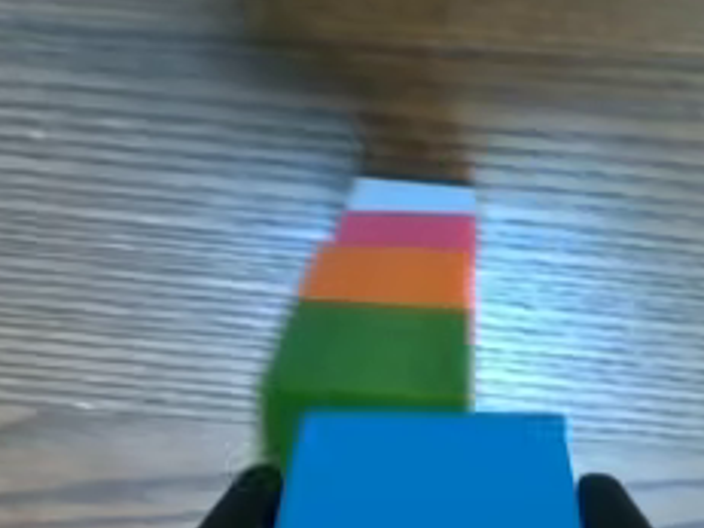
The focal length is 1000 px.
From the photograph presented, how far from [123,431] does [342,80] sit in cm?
9.9

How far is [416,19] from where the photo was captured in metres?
0.205

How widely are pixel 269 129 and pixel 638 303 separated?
90 mm

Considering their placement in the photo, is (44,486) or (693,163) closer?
(693,163)

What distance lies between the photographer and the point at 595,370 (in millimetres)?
225

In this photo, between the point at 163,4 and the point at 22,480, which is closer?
the point at 163,4

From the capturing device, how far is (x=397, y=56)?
0.208 m

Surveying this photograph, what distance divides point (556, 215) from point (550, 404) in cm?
4.5

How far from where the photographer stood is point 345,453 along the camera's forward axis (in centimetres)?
9.2

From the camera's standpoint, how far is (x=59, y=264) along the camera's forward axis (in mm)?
231

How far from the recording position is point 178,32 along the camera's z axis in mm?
211

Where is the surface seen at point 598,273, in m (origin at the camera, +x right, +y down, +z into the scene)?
(0.055, 0.002, 0.218)

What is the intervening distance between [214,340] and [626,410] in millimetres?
96

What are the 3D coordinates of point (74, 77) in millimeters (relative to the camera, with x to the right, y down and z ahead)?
(-59, -40, 217)

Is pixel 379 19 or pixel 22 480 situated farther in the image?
pixel 22 480

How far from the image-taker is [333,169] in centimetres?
21.7

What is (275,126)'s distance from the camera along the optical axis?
21.5 centimetres

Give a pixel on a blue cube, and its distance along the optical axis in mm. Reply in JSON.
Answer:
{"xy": [428, 526], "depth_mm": 83}
